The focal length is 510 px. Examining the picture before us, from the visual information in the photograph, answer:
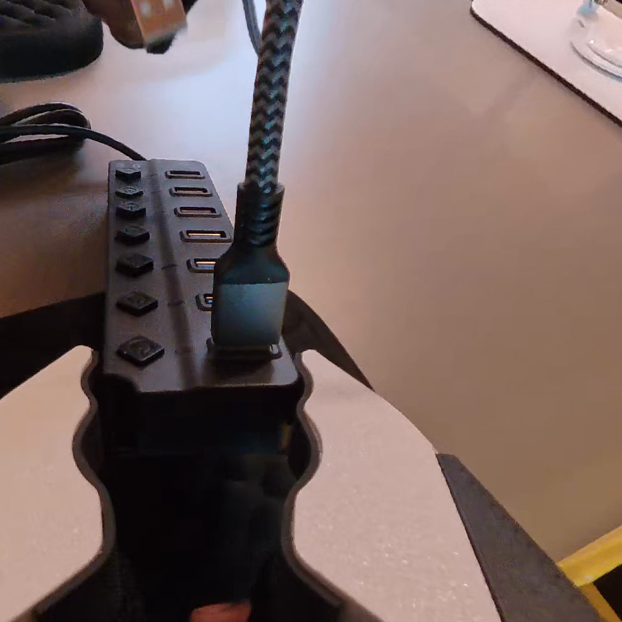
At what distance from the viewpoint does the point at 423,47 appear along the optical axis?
46.1cm

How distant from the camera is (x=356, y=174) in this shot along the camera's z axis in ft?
1.06

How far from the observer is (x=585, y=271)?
0.33m

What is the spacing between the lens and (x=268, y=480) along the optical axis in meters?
0.16

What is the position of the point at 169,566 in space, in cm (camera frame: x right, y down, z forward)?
(-4.0, 7.3, 13.1)

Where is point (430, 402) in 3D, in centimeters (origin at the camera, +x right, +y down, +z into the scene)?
(4.7, 4.2, 22.9)

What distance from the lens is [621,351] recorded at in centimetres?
29.1

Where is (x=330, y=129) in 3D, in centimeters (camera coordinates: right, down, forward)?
(0.5, -10.8, 34.6)

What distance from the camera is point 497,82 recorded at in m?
0.46

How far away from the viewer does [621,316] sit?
309 mm

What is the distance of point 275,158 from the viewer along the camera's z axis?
0.320 ft

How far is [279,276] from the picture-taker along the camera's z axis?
108 millimetres
